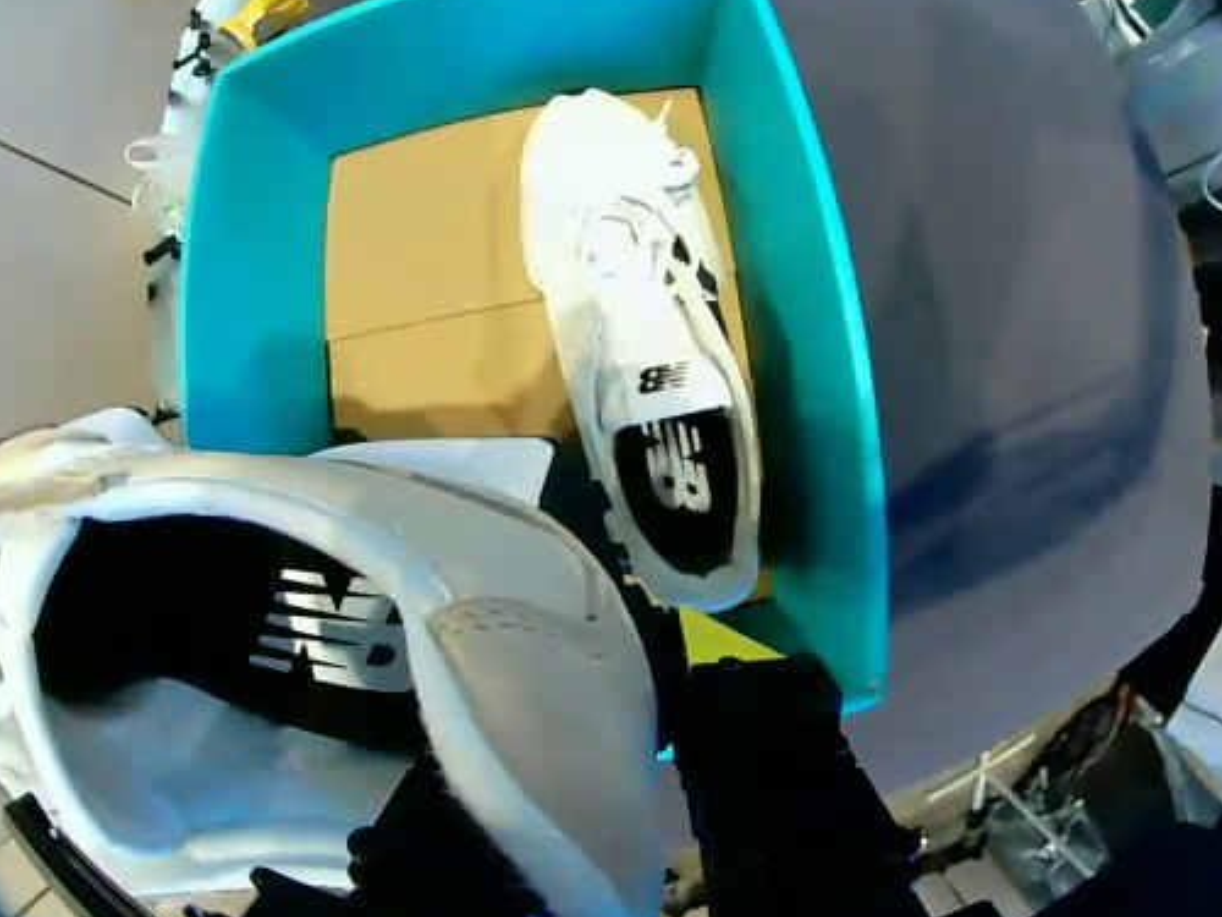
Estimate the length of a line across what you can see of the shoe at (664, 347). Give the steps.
Actual size ≈ 7.0 cm
Edge pixels: (562, 371), (725, 334)
Size in the image = sqrt((725 - 562)^2 + (371 - 334)^2) = 167 px
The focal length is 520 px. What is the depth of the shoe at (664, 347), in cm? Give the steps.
Distance from the camera = focal length * actual size / size in the image = 520 * 7.0 / 167 = 21.8 cm
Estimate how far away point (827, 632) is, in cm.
22.5
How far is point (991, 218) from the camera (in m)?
0.330
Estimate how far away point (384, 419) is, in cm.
30.9
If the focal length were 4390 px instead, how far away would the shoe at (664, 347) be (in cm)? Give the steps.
Distance from the camera = focal length * actual size / size in the image = 4390 * 7.0 / 167 = 184.0 cm
